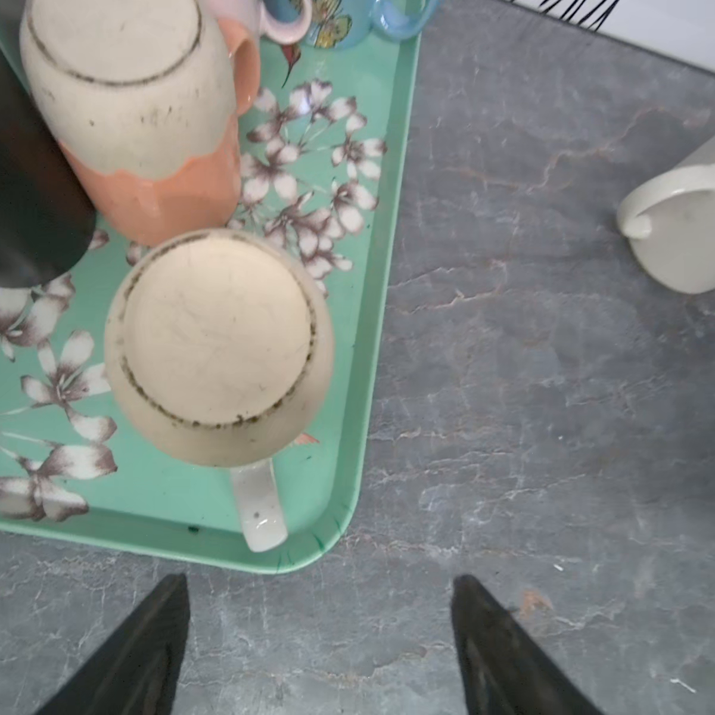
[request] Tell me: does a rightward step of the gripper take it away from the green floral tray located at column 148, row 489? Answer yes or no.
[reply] yes
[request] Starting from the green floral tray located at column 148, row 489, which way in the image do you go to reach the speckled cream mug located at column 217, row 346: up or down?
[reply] up
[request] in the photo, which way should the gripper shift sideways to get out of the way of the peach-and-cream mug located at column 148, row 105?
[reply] right
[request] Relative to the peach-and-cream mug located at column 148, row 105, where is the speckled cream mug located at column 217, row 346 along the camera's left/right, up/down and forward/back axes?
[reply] right: 0.033 metres, then down: 0.090 metres, then back: 0.021 metres
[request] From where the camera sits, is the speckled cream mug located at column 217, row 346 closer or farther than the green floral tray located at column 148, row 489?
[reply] closer
